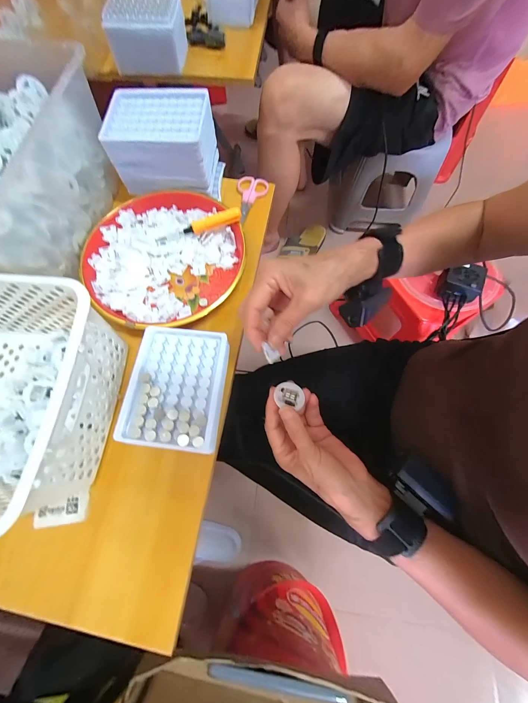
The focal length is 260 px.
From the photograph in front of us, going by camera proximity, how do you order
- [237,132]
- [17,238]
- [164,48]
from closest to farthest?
[17,238], [164,48], [237,132]

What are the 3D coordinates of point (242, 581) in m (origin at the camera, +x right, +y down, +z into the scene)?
(-0.058, 0.589, 0.643)

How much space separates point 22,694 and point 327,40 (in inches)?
47.75

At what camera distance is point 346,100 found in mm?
567

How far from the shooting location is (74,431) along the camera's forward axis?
224 millimetres

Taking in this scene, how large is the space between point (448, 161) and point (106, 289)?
1.34 metres

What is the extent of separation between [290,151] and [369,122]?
0.19 meters

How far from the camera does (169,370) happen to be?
0.29 meters

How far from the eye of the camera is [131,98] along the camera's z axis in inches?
13.93

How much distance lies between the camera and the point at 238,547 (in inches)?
25.81

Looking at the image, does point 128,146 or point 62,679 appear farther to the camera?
point 62,679

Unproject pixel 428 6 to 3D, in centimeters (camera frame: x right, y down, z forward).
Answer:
(26.5, -55.9, 44.2)

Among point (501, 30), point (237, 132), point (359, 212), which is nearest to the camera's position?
point (501, 30)

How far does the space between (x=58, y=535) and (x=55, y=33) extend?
2.990 ft

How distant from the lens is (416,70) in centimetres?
50.5

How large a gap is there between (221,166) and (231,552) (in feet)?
2.79

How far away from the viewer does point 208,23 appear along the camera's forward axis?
0.57 meters

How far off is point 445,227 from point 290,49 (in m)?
0.66

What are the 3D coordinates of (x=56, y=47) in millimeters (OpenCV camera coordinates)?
(-248, -361, 312)

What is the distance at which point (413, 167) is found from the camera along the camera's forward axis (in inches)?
31.69

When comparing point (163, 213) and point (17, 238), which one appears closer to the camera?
point (17, 238)

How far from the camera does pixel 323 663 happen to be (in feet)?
1.24

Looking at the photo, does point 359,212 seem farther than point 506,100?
No
